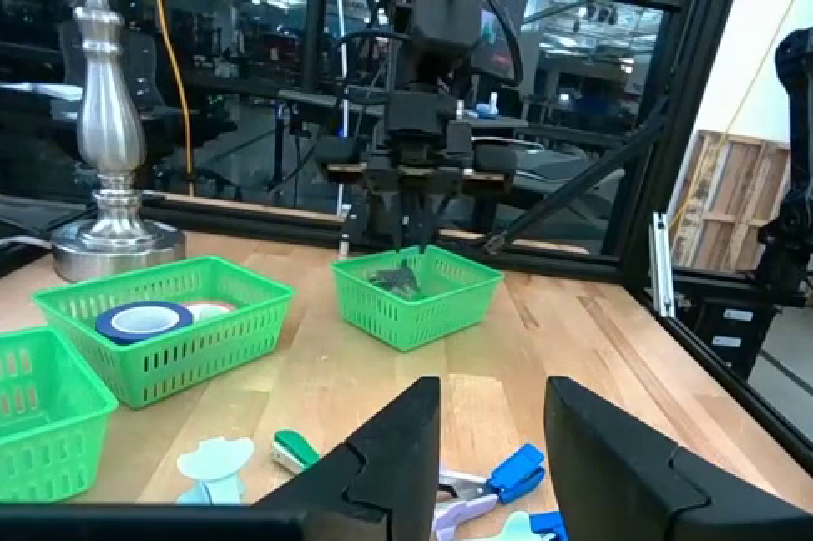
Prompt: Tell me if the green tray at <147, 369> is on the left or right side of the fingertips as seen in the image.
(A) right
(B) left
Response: (B)

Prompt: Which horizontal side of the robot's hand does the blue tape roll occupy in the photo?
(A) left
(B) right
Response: (A)

